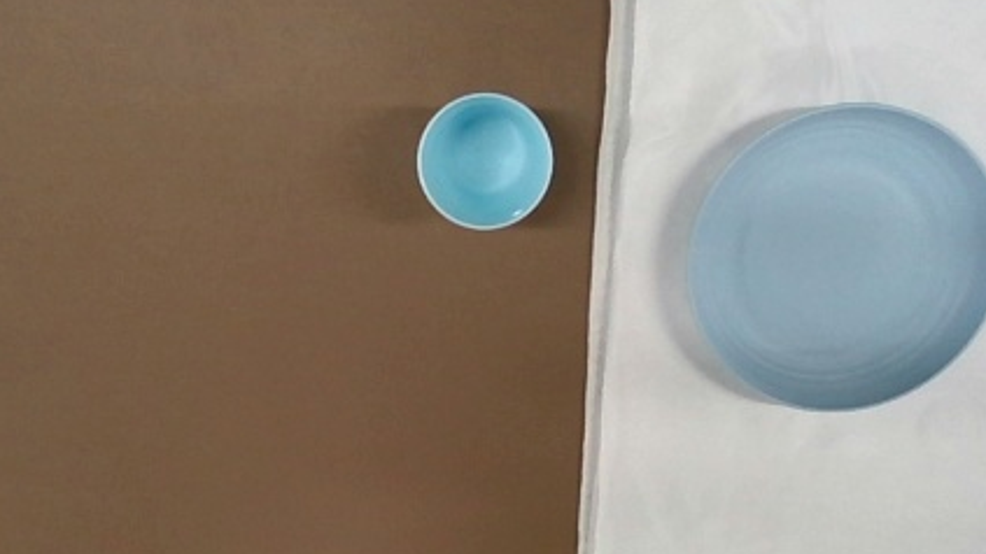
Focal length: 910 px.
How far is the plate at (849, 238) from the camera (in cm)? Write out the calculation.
Physical span: about 19.8 cm
Edge pixels: (732, 370), (959, 143)
Span in the image = sqrt((959 - 732)^2 + (370 - 143)^2) = 321 px
Distance = focal length * physical span / span in the image = 910 * 19.8 / 321 = 56.1 cm
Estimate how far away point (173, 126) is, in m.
0.590
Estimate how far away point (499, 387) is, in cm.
61.7
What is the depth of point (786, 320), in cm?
59.1
